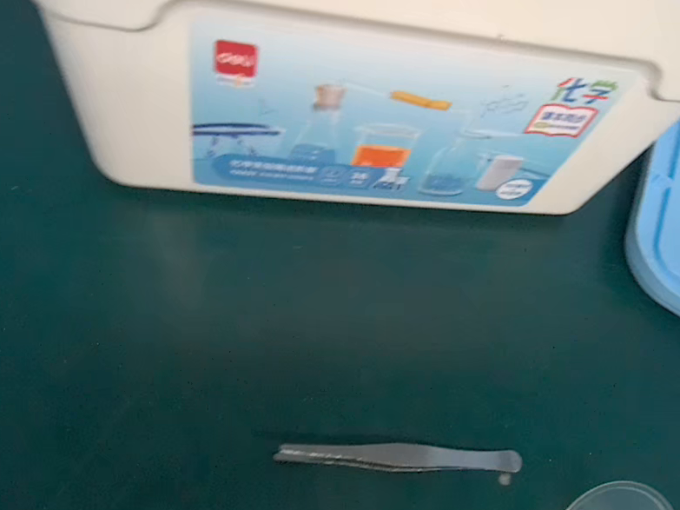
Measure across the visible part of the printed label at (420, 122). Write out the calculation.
Actual size ≈ 18.0 cm
Endpoints: (193, 94), (582, 142)
Apparent size = sqrt((582 - 193)^2 + (142 - 94)^2) = 392 px
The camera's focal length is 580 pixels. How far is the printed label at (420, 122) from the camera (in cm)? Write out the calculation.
Distance = focal length * actual size / apparent size = 580 * 18.0 / 392 = 26.6 cm
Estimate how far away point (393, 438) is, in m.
0.273
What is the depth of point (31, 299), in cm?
26.0
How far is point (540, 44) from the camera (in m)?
0.222
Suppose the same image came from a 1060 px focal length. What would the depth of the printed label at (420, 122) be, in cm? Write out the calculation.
Distance = focal length * actual size / apparent size = 1060 * 18.0 / 392 = 48.7 cm
